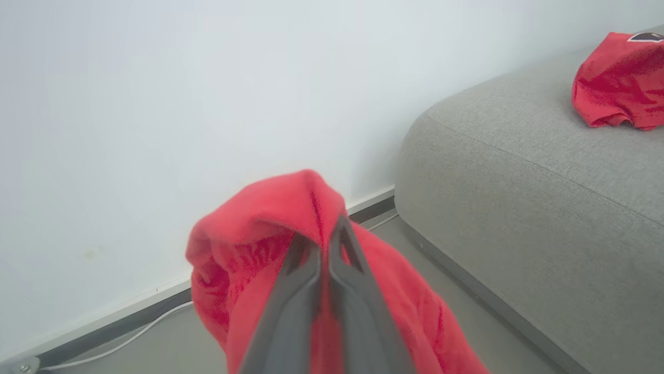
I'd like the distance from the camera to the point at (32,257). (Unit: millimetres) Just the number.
491
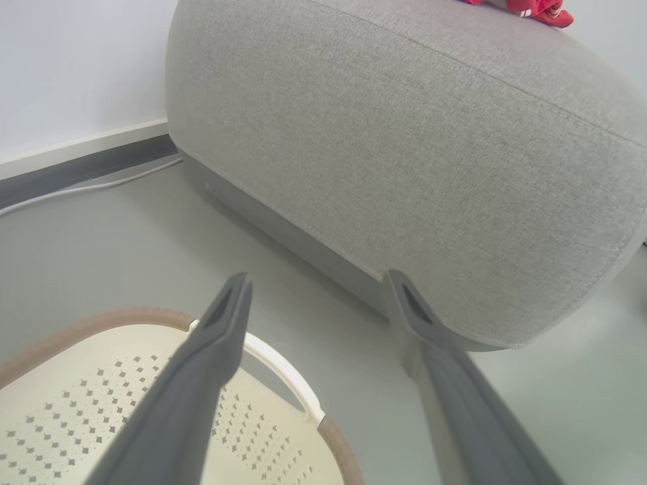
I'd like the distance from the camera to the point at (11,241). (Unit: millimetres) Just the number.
400
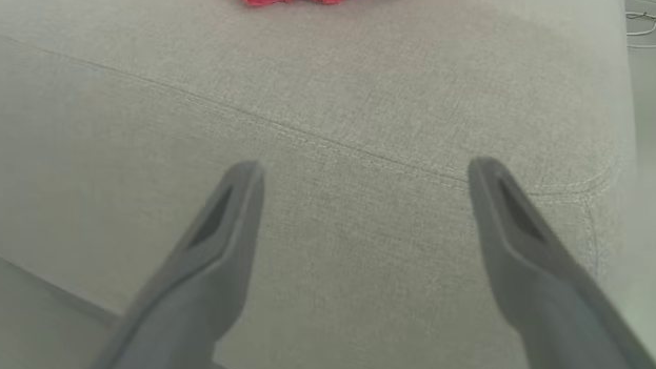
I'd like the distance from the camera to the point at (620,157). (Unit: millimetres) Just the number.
308
